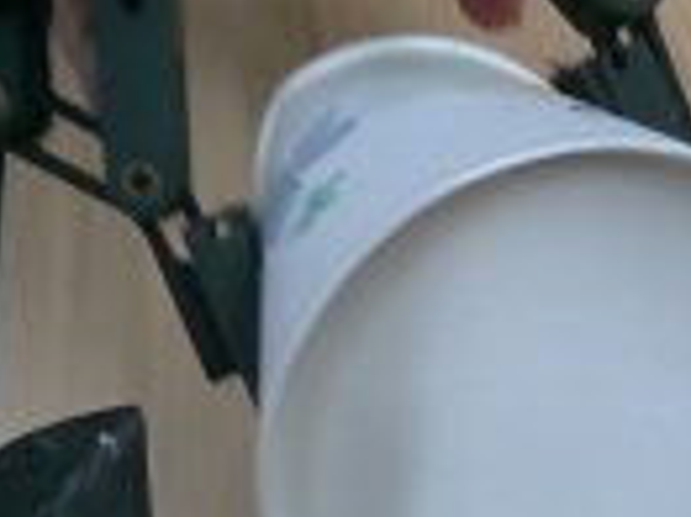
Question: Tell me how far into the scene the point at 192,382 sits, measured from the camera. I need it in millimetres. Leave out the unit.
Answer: 242

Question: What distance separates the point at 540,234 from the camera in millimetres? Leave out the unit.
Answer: 85

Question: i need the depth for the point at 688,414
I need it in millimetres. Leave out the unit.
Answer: 85

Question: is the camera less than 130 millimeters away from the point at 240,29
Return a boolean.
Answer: false

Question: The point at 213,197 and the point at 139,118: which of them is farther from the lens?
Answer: point at 213,197

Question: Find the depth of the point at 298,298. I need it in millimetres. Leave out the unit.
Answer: 107

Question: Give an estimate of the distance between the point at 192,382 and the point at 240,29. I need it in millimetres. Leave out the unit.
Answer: 107

